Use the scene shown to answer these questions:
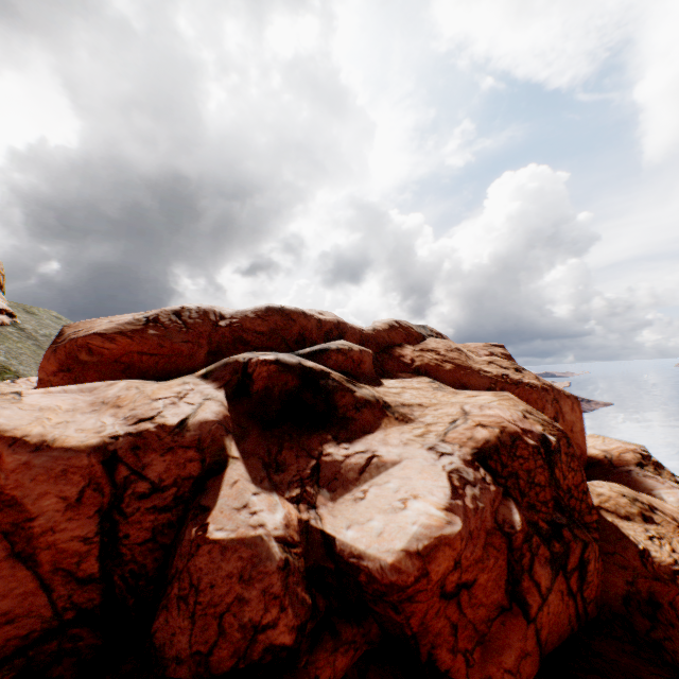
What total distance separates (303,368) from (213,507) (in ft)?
30.5

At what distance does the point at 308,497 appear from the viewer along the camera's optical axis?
14133mm

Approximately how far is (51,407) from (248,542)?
35.0 feet

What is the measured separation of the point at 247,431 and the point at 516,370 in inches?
1116

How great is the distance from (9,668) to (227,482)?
8.49 meters

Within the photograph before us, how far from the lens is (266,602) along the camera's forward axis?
10.6 metres

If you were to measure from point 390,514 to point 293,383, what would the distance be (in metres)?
9.04

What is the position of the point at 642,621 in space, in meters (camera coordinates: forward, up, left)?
(15.30, -12.69, -13.65)

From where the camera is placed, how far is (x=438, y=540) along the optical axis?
11250 mm

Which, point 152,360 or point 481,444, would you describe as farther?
point 152,360

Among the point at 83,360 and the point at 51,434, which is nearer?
the point at 51,434

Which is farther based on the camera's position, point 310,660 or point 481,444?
point 481,444

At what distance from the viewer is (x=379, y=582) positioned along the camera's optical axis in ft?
35.5

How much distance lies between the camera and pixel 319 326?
27.6m

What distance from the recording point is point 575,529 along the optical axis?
47.0 feet

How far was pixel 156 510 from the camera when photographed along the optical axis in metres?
13.2

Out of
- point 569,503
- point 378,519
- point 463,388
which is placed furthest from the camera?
point 463,388

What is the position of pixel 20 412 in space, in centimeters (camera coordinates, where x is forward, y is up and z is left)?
(1357, -290, 1274)

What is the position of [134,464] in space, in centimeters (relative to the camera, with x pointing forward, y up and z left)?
(1370, -503, 829)

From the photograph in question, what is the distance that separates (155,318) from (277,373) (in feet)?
35.8

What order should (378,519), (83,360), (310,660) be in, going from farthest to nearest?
(83,360)
(378,519)
(310,660)

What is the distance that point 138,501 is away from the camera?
43.1 feet

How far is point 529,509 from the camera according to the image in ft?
47.2
